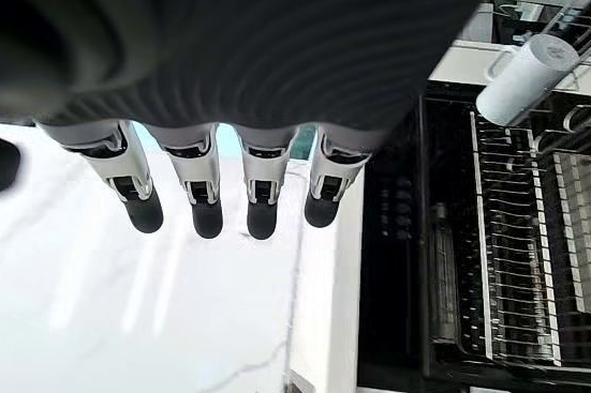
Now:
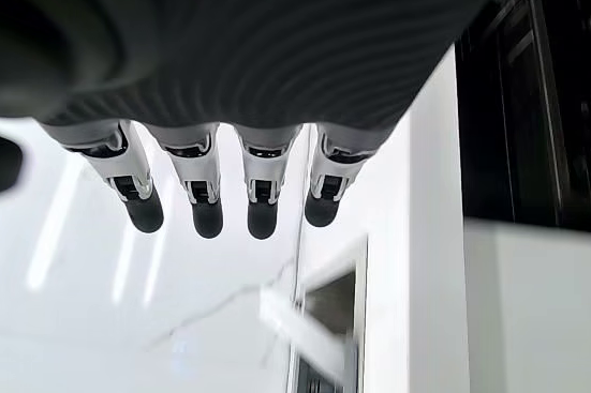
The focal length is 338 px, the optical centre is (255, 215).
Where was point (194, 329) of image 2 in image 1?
out of view
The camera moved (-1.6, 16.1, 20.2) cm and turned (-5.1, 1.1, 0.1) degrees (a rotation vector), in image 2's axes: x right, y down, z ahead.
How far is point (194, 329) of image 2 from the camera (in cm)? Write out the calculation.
Match in image 1: out of view, so can't triangulate
Depth by eye ≈ 74.6 cm
